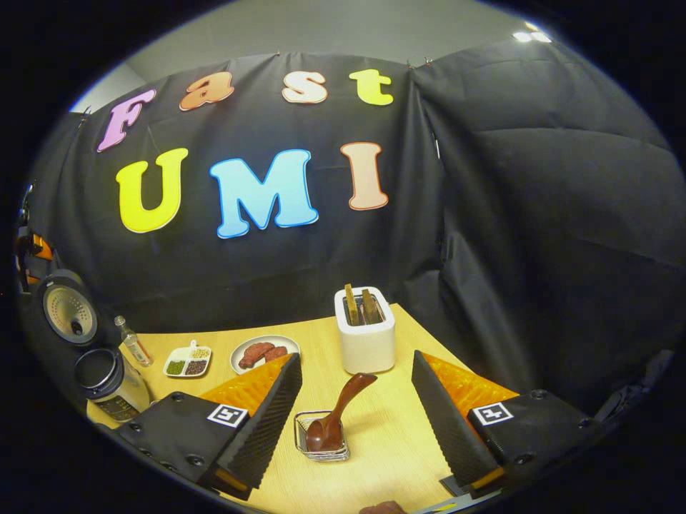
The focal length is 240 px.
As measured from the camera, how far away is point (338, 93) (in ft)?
2.54

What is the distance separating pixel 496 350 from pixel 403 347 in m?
0.47

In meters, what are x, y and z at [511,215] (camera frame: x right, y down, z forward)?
(0.601, -0.176, 0.647)

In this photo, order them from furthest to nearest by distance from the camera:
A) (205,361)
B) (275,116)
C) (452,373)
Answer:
(275,116) → (205,361) → (452,373)

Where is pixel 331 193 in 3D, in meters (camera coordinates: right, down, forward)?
(-0.043, -0.271, 0.835)

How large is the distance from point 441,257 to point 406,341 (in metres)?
0.55

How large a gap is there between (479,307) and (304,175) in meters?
0.89

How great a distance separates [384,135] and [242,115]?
2.018ft

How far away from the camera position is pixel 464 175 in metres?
0.81

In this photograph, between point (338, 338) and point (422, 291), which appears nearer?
point (338, 338)

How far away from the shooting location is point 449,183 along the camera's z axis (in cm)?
90.9

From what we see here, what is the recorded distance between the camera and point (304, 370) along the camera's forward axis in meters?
0.51

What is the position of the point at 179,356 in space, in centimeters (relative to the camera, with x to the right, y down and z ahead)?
(-52.8, 35.2, 52.0)

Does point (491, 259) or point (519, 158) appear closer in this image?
point (519, 158)

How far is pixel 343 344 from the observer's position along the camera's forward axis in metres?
0.45

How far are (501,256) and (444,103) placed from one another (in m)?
0.85

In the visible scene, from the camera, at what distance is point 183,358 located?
513 mm

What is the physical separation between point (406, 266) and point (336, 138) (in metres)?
0.68

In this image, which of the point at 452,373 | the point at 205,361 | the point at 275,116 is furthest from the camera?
the point at 275,116

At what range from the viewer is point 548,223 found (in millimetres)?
507

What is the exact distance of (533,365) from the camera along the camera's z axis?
539mm

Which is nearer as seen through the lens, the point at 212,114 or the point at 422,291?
the point at 212,114

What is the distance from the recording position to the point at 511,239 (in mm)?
660
